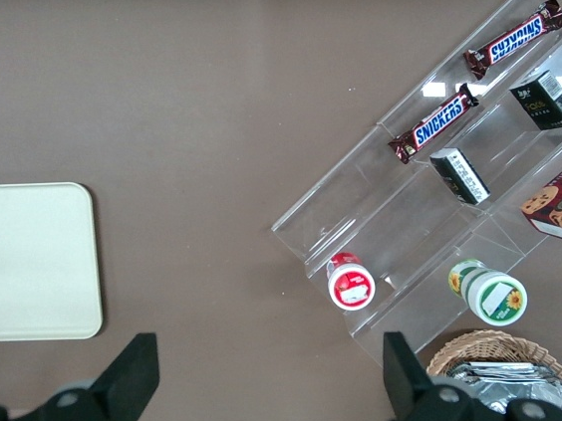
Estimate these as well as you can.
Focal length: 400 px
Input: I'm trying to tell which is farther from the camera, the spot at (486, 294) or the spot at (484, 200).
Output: spot at (484, 200)
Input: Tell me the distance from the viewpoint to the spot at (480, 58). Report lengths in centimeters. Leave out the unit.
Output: 53.0
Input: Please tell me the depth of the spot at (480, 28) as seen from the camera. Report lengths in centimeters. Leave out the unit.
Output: 56.7
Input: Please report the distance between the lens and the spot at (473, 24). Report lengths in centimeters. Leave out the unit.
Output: 57.2
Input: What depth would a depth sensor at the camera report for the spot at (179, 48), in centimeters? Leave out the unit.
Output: 60.0
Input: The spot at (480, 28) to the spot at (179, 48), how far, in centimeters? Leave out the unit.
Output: 44.8
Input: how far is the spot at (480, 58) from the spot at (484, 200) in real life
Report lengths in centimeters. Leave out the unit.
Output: 20.5
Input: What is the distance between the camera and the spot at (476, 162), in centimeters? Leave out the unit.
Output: 58.6
